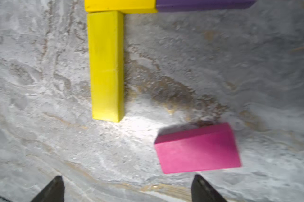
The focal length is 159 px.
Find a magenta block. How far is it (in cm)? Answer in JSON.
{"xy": [197, 149], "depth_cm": 12.5}
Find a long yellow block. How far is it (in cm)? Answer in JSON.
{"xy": [106, 66], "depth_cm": 14.1}
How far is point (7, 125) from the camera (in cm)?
23.5
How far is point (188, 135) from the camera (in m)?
0.130
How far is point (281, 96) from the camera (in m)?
0.112
